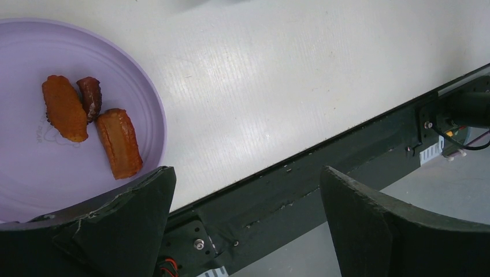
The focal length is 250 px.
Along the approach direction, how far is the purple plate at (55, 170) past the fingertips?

5.7 cm.

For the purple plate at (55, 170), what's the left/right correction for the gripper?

Left 19.8 cm.

